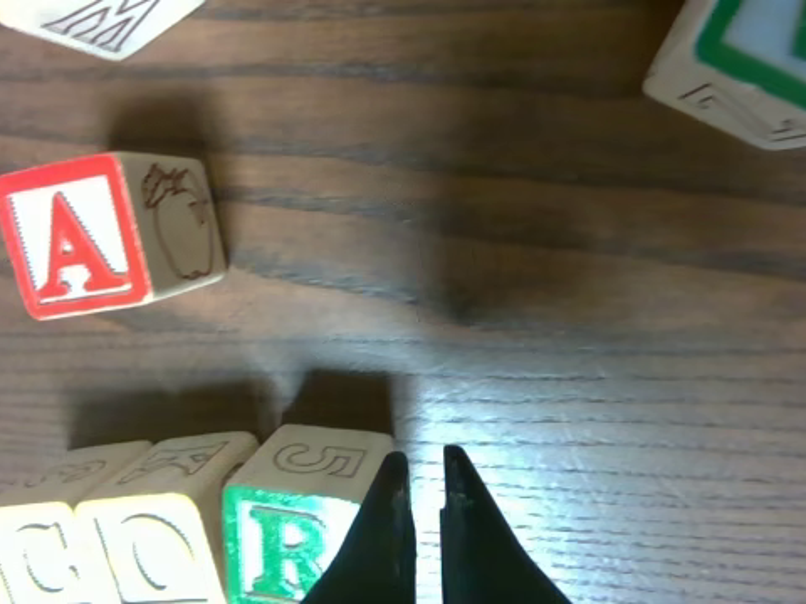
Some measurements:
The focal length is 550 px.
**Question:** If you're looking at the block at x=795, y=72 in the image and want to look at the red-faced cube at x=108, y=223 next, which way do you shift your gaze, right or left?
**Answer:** left

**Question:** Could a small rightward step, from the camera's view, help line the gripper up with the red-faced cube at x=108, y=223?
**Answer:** no

